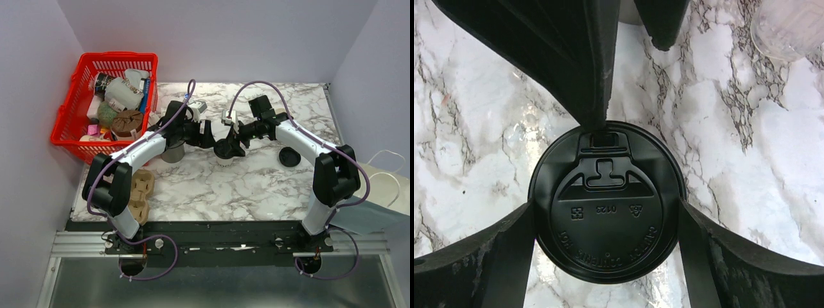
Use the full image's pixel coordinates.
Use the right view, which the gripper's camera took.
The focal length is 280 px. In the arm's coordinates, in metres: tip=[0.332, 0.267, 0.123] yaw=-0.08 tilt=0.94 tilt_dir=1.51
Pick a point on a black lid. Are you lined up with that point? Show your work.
Black lid: pixel (606, 240)
Spot straight below the gripper: (607, 211)
Offset right in the picture ~ -0.001 m
Offset up in the picture ~ -0.014 m
Picture right, in the arm's axes = (cos(yaw), sin(yaw)) = (cos(-0.08), sin(-0.08)) = (0.997, -0.080)
Picture up, in the arm's axes = (-sin(yaw), cos(yaw)) = (0.080, 0.997)
Move = offset right * picture right + offset up * picture up = -0.001 * (0.997, -0.080) + (-0.014) * (0.080, 0.997) = (-0.002, -0.014) m
Goal = tip + move = (0.332, 0.267) + (-0.002, -0.014) = (0.330, 0.253) m
Distance to move = sqrt((-0.002)**2 + (-0.014)**2) = 0.014 m
Lined up (within 0.02 m)? 0.014 < 0.02, so yes
